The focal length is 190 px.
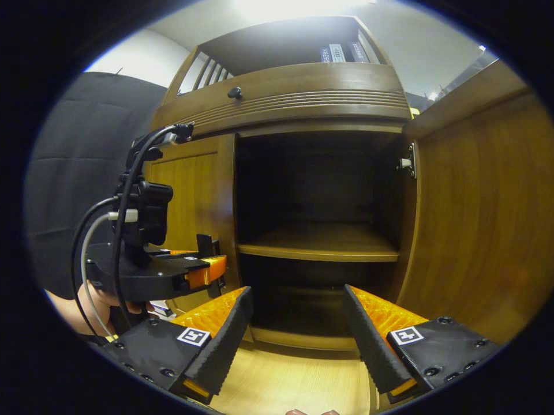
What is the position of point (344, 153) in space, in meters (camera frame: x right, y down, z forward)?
(0.214, -0.201, 0.548)

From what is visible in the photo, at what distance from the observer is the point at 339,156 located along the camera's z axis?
0.554 meters

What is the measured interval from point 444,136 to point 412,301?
0.234m

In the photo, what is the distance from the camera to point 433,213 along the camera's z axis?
151 mm

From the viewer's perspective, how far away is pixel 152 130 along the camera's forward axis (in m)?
0.349

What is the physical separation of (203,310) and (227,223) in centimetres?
21.1

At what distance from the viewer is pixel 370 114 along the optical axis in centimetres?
21.0

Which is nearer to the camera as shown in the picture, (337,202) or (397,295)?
(397,295)

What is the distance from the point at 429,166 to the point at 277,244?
277 millimetres

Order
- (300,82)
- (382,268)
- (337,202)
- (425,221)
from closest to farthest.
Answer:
(425,221)
(300,82)
(382,268)
(337,202)

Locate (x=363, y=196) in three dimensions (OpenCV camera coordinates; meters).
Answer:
(0.277, -0.043, 0.548)

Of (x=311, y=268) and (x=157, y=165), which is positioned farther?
(x=311, y=268)

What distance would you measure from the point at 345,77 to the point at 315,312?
64.4 centimetres

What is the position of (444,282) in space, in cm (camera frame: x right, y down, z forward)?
(16.3, 8.4, 11.1)

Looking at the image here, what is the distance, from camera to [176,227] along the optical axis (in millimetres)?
348

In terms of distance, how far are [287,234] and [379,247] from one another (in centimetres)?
19.9

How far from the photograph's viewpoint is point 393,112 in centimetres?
19.7

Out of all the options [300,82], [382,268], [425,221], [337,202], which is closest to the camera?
[425,221]

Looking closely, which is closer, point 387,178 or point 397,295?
point 397,295

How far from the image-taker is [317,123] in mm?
243

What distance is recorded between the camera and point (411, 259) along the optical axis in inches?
7.56

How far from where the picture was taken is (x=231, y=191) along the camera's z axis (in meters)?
0.294

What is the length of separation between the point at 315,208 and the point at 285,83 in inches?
17.50
